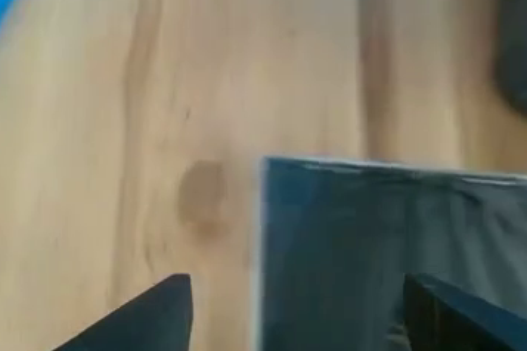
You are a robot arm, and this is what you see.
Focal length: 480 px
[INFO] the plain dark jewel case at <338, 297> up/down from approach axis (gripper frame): 3.5 centimetres down.
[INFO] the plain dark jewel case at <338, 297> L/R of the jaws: Right.
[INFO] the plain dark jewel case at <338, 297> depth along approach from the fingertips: 5.5 centimetres.
